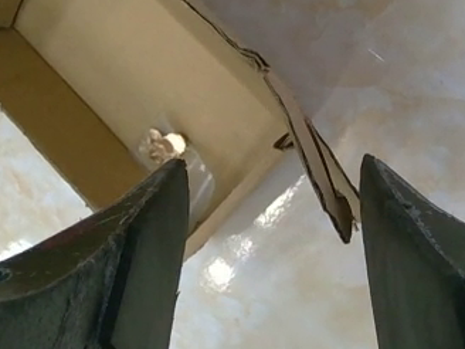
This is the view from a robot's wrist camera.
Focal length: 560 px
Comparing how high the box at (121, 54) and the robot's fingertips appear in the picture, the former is higher.
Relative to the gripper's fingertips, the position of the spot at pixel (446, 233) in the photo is lower.
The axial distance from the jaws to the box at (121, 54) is 0.14 metres.
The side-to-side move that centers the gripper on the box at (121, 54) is 0.09 metres to the left.
